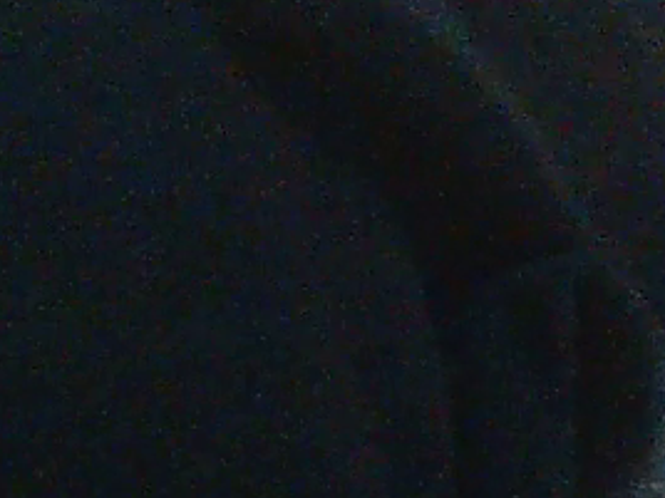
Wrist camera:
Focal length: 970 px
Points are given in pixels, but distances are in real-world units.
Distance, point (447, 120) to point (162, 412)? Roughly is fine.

3 cm

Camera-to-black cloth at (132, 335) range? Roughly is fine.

6 cm

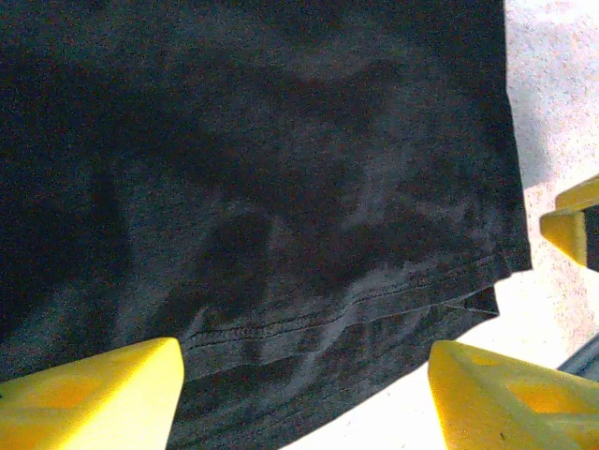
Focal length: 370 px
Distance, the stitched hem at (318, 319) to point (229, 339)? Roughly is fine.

5 cm

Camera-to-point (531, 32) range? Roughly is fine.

33 cm

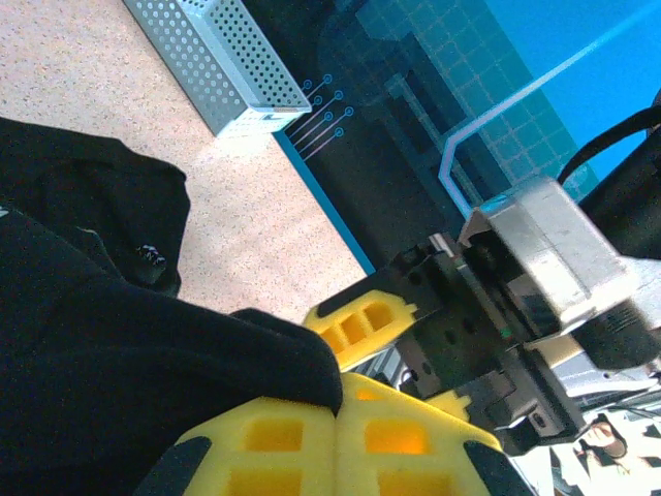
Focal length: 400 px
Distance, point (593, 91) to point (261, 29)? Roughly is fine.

59 cm

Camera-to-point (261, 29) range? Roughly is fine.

77 cm

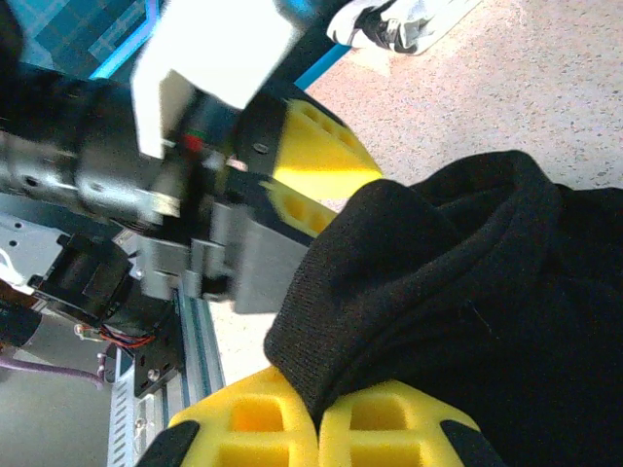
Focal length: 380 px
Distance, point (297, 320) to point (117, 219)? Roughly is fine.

11 cm

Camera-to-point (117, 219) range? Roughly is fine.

16 cm

